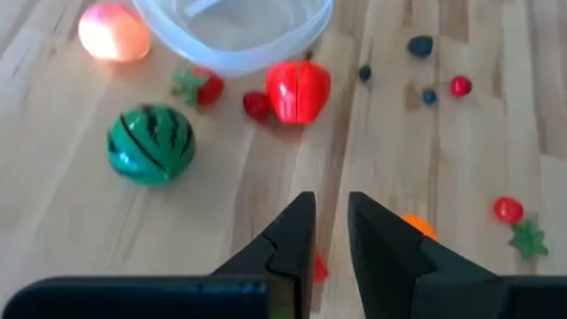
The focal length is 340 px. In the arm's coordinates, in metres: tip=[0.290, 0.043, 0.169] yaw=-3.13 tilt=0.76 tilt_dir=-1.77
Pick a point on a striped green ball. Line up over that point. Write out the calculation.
Striped green ball: at (150, 136)
Going straight down, the gripper lands at: (275, 258)
Error right in the picture ≈ -0.095 m
Error up in the picture ≈ 0.073 m
Picture right, in the arm's axes = (cos(yaw), sin(yaw)) = (cos(-3.13), sin(-3.13)) = (-1.000, -0.012)
Picture up, in the arm's axes = (-sin(yaw), cos(yaw)) = (0.012, -1.000)
Move = error right × picture right + error up × picture up = -0.095 × (-1.000, -0.012) + 0.073 × (0.012, -1.000) = (0.096, -0.072) m
Target = tip + move = (0.290, 0.043) + (0.096, -0.072) = (0.386, -0.029) m
Length of the move = √(0.096² + (-0.072)²) = 0.120 m
Lined up before moving (within 0.02 m)? 0.120 ≥ 0.02, so no
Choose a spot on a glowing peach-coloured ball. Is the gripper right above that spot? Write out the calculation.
Glowing peach-coloured ball: at (114, 36)
Going straight down, the gripper lands at: (275, 258)
Error right in the picture ≈ -0.143 m
Error up in the picture ≈ 0.168 m
Picture right, in the arm's axes = (cos(yaw), sin(yaw)) = (cos(-3.13), sin(-3.13)) = (-1.000, -0.012)
Picture up, in the arm's axes = (-sin(yaw), cos(yaw)) = (0.012, -1.000)
Move = error right × picture right + error up × picture up = -0.143 × (-1.000, -0.012) + 0.168 × (0.012, -1.000) = (0.145, -0.166) m
Target = tip + move = (0.290, 0.043) + (0.145, -0.166) = (0.435, -0.123) m
Length of the move = √(0.145² + (-0.166)²) = 0.220 m
Lined up (within 0.02 m)? 0.220 ≥ 0.02, so no
